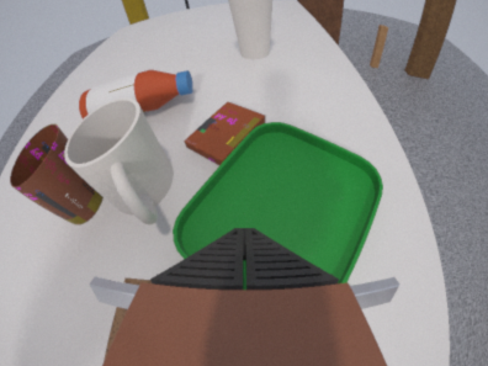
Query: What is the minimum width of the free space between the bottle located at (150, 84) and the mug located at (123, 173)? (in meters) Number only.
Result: 0.059
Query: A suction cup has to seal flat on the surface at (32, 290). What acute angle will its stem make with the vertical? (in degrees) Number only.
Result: 0
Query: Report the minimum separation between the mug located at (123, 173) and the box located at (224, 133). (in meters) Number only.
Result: 0.022
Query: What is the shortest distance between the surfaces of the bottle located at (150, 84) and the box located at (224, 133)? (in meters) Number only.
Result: 0.046
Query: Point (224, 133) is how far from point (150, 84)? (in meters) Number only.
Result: 0.112
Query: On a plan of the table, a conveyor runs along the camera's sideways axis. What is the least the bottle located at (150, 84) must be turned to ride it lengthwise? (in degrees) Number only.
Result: 3
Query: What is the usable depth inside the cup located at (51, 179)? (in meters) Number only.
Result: 0.078
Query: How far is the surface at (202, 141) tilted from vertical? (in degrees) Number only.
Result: 89
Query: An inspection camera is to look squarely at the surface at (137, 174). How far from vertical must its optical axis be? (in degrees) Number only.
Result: 90
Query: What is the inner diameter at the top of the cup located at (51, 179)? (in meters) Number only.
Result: 0.068
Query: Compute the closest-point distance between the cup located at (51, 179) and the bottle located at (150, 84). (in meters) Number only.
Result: 0.079
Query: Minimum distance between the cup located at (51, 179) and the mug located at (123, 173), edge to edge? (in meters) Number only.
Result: 0.006
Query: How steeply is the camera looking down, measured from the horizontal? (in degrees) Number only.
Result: 58
